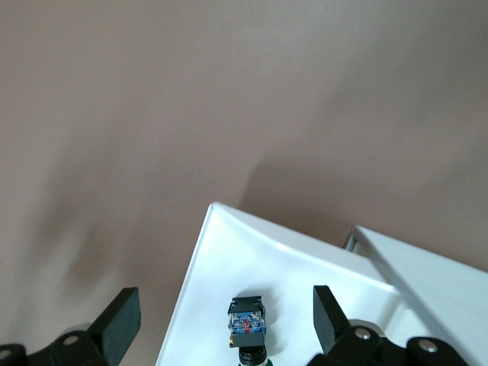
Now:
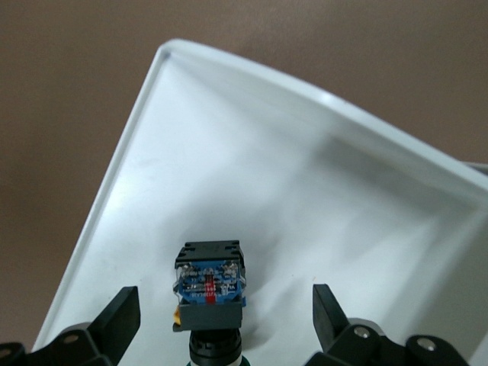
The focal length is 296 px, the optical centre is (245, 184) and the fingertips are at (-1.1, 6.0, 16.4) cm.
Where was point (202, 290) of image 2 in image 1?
[242, 326]
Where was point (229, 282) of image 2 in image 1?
[255, 322]
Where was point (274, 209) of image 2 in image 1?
[278, 279]
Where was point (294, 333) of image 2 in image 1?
[299, 345]
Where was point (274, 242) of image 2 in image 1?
[281, 295]
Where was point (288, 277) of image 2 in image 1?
[291, 314]
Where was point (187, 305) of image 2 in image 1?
[235, 334]
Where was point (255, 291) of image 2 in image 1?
[272, 323]
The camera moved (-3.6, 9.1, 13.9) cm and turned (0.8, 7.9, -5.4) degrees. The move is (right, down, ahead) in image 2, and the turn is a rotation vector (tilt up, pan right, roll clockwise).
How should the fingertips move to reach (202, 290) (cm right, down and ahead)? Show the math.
Match in image 1: (242, 326)
Lens distortion: small
Corrected for the turn = (242, 326) rotated by (-0.8, -7.9, 5.4) degrees = (187, 330)
Disparity in y = 330 − 290 = 40 px
Pixels from centre = 330 − 184 = 146 px
Depth = (focal length × move down − pixels from centre × move ahead) ÷ disparity = (296 × 9.1 − 146 × 13.9) ÷ 40 = (2693.6 − 2029.4) ÷ 40 = 664.2 ÷ 40 = 16.6 cm
Right of the camera = (x − centre x) × depth ÷ focal length = (202 − 245) × 16.6 ÷ 296 = -2.4 cm
Down from the camera = (y − centre y) × depth ÷ focal length = (290 − 184) × 16.6 ÷ 296 = 5.9 cm
From the fingertips = (right, down, depth) − fingertips = (-2.4, 5.9, 16.6) − (-1.1, 6.0, 16.4) = (-1.3, -0.1, 0.2) cm
Would the fingertips close on that exact spot? yes
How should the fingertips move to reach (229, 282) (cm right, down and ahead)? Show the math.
Match in image 1: (255, 322)
Lens distortion: small
Corrected for the turn = (255, 322) rotated by (-0.8, -7.9, 5.4) degrees = (201, 327)
Disparity in y = 327 − 282 = 45 px
Pixels from centre = 327 − 184 = 143 px
Depth = (focal length × move down − pixels from centre × move ahead) ÷ disparity = (296 × 9.1 − 143 × 13.9) ÷ 45 = (2693.6 − 1987.7) ÷ 45 = 705.9 ÷ 45 = 15.7 cm
Right of the camera = (x − centre x) × depth ÷ focal length = (229 − 245) × 15.7 ÷ 296 = -0.8 cm
Down from the camera = (y − centre y) × depth ÷ focal length = (282 − 184) × 15.7 ÷ 296 = 5.2 cm
From the fingertips = (right, down, depth) − fingertips = (-0.8, 5.2, 15.7) − (-1.1, 6.0, 16.4) = (0.3, -0.8, -0.7) cm
Would the fingertips close on that exact spot? yes
